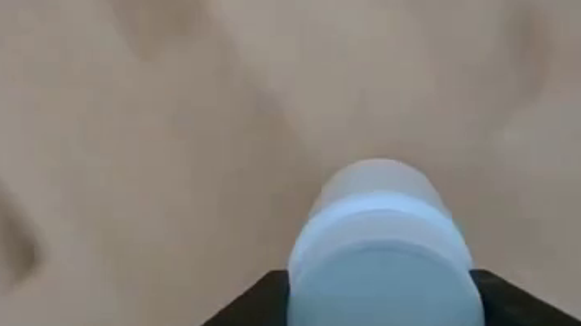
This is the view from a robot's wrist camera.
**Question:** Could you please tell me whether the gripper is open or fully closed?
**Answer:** Open, with its fingers apart.

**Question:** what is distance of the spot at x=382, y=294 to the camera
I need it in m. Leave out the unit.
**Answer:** 0.089

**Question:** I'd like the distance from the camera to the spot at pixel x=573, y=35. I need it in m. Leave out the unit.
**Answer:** 0.151

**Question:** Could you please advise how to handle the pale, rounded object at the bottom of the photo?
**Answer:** Hold it gently by its sides.

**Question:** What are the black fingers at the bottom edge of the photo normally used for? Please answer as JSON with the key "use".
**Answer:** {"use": "gripping objects"}

